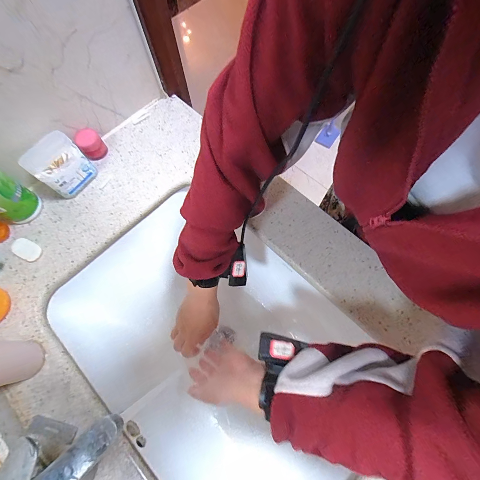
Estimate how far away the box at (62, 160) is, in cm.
48.1
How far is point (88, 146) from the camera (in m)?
0.506
